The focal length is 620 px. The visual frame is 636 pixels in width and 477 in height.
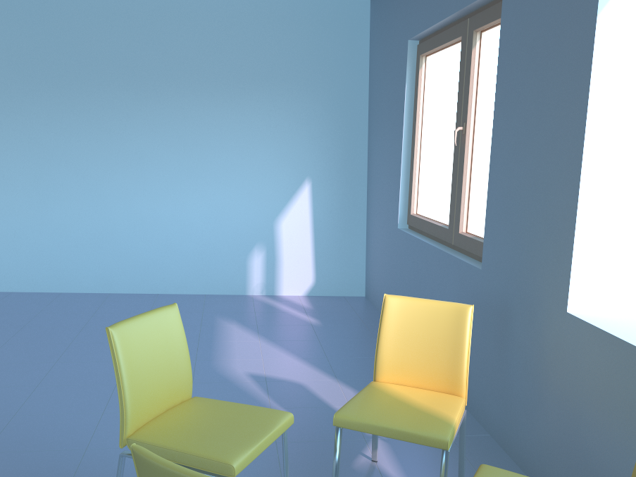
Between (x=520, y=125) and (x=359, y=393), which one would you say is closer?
(x=359, y=393)

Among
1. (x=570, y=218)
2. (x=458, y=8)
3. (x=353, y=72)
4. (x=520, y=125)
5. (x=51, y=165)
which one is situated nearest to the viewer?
(x=570, y=218)

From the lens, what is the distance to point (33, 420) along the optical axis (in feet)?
9.13

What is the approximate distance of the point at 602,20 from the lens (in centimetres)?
204

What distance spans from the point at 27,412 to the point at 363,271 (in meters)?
3.08

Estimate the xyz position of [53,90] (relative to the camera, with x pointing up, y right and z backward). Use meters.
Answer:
(1.17, -2.09, -4.97)

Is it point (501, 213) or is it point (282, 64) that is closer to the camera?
point (501, 213)

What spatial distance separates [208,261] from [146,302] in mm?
617

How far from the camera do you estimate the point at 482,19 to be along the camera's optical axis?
3.10m

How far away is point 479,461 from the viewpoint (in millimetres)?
2547

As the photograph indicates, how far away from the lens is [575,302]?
218 cm

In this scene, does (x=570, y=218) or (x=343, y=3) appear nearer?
(x=570, y=218)

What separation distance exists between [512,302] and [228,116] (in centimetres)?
326

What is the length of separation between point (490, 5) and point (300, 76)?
2.42m

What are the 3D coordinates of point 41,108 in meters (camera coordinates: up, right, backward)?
(1.03, -2.18, -4.97)

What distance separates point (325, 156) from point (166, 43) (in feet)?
5.17

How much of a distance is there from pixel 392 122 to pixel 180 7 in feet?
6.67

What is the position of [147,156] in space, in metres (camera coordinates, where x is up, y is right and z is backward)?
(0.67, -1.38, -5.09)

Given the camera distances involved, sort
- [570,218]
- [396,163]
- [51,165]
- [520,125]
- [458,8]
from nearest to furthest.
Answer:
[570,218] < [520,125] < [458,8] < [396,163] < [51,165]

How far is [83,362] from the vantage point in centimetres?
354

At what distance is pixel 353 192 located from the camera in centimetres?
533

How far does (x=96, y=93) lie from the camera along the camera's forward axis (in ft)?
16.5

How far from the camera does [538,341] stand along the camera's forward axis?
238cm
